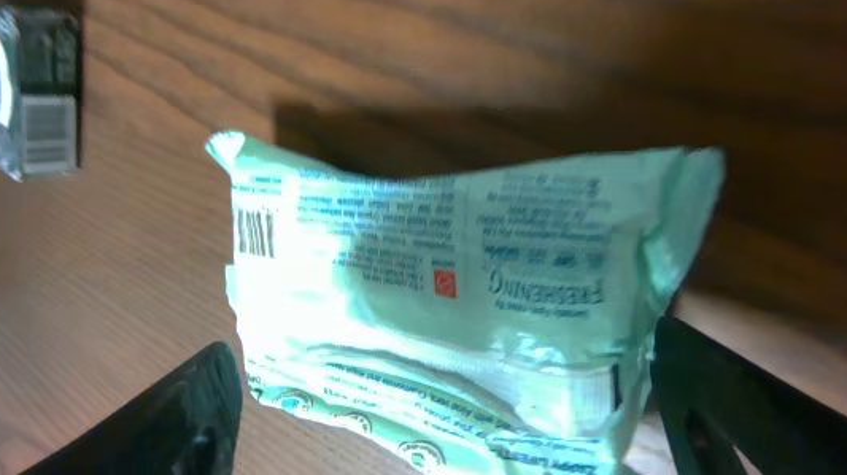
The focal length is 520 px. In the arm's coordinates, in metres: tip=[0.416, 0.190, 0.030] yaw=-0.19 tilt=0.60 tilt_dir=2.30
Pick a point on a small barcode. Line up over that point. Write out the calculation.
Small barcode: at (256, 234)
Going straight down, the gripper lands at: (455, 353)
Offset right in the image: about -0.054 m
Offset up in the image: about 0.020 m
Image right, in the arm's axes = (cos(yaw), sin(yaw)) = (cos(-0.19), sin(-0.19)) = (0.982, -0.189)
Image up, in the arm's axes = (-sin(yaw), cos(yaw)) = (0.189, 0.982)
Move = offset right * image right + offset up * image up = -0.054 * (0.982, -0.189) + 0.020 * (0.189, 0.982) = (-0.049, 0.030) m
New position = tip + move = (0.416, 0.190) + (-0.049, 0.030) = (0.367, 0.220) m
Length of the move = sqrt((-0.049)^2 + 0.030^2) = 0.057 m
Lined up before moving (within 0.02 m)? 0.057 >= 0.02, so no
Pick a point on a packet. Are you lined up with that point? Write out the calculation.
Packet: at (450, 285)
Going straight down, the gripper lands at: (455, 353)
Offset right in the image: about -0.002 m
Offset up in the image: about 0.014 m
Image right, in the arm's axes = (cos(yaw), sin(yaw)) = (cos(-0.19), sin(-0.19)) = (0.982, -0.189)
Image up, in the arm's axes = (-sin(yaw), cos(yaw)) = (0.189, 0.982)
Move = offset right * image right + offset up * image up = -0.002 * (0.982, -0.189) + 0.014 * (0.189, 0.982) = (0.001, 0.014) m
New position = tip + move = (0.416, 0.190) + (0.001, 0.014) = (0.417, 0.204) m
Length of the move = sqrt(0.001^2 + 0.014^2) = 0.014 m
Lined up (within 0.02 m)? 0.014 < 0.02, so yes
